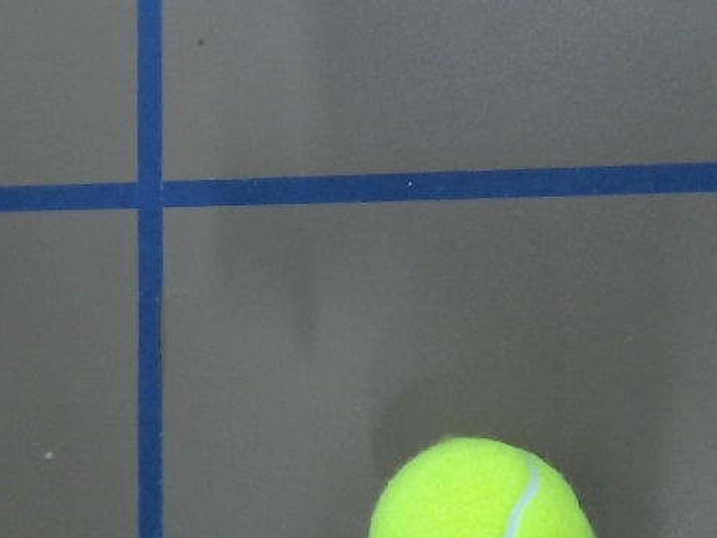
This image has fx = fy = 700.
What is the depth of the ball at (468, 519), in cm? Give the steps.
Actual size ≈ 5.9 cm
Edges: (372, 519), (586, 519)
Size in pixels = 586 - 372 = 214 px
Depth = focal length * actual size / size in pixels = 700 * 5.9 / 214 = 19.3 cm
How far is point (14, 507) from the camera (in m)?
0.260
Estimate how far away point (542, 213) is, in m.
0.238
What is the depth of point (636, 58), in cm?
23.4
